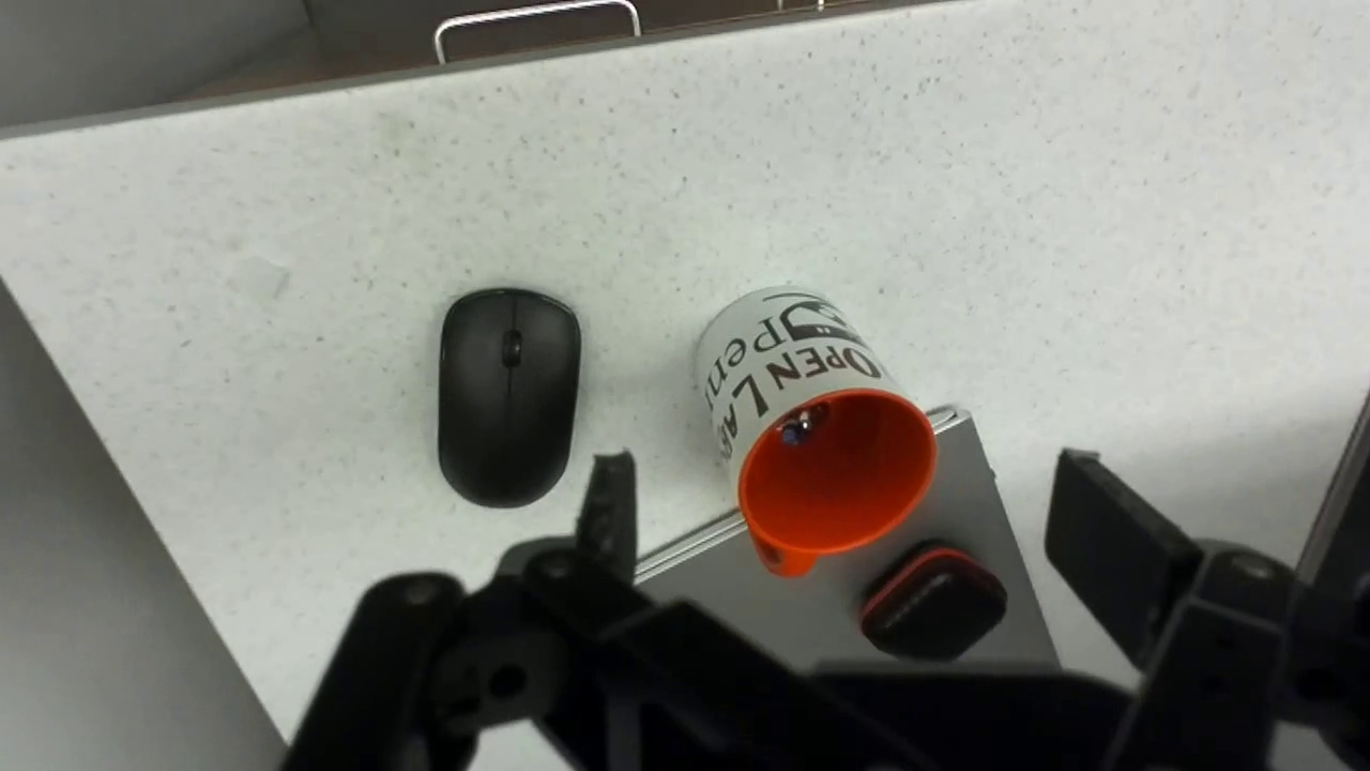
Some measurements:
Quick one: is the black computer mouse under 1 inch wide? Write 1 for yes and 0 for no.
0

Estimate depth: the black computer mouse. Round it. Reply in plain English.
The camera is separated from the black computer mouse by 14 inches.

